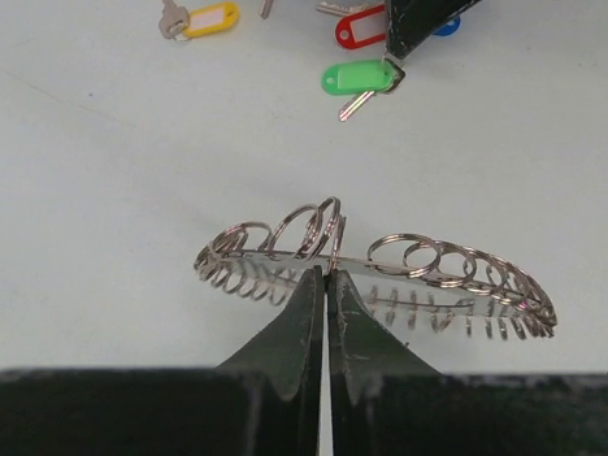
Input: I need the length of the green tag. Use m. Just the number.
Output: 0.051
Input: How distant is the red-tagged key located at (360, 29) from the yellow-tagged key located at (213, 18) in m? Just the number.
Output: 0.111
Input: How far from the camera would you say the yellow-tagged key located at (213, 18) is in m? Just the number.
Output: 0.372
